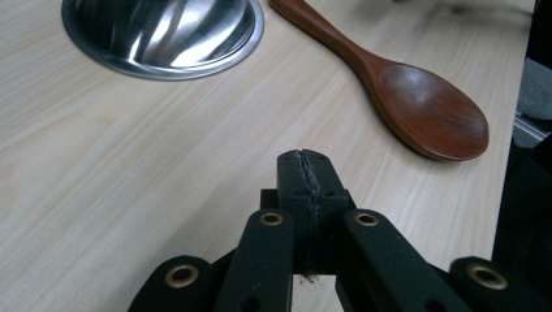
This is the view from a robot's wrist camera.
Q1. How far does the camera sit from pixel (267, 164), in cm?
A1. 17.6 centimetres

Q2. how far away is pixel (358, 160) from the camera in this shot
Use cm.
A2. 19.0 centimetres

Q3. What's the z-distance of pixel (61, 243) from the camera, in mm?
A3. 135 millimetres

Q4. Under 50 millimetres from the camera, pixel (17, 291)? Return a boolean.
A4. false

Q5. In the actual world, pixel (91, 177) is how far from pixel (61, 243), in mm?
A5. 35 millimetres

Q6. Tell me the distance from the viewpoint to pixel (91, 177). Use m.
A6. 0.152 metres

